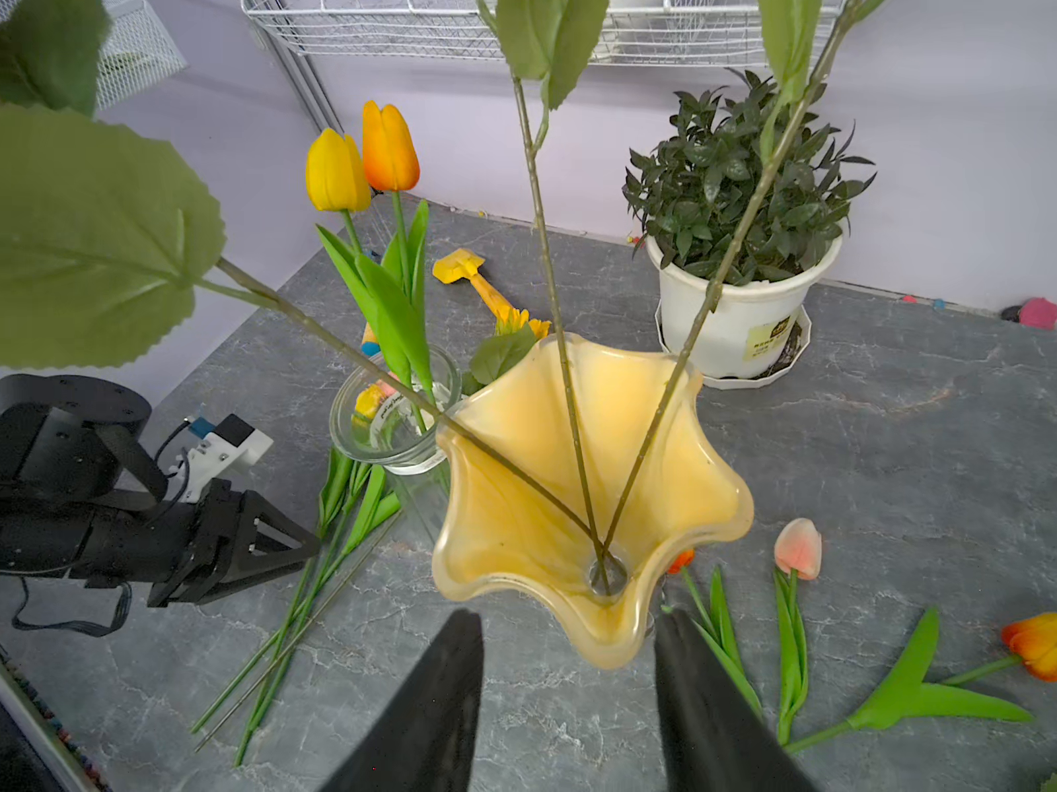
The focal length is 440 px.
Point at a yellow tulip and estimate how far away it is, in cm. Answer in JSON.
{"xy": [338, 188], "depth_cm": 26.7}
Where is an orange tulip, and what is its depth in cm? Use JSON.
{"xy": [1047, 639], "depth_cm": 29.8}
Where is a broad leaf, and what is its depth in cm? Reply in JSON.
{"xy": [74, 221], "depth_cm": 13.2}
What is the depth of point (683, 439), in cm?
20.9
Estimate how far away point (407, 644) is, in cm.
38.5
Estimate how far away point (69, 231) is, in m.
0.132
